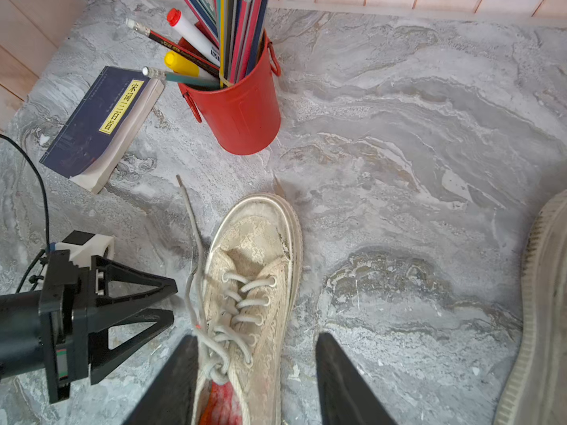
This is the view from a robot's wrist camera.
Side of the red insole near (218, 408) with respect to the end effector: left or right?
=> Left.
How far must the jaws travel forward to reach the level of the red insole near (218, 408)?
=> 57 millimeters.
how much up/down does the arm need to go, in the end effector's frame, to face the red insole near (218, 408) straight on
=> Down by 147 millimeters.
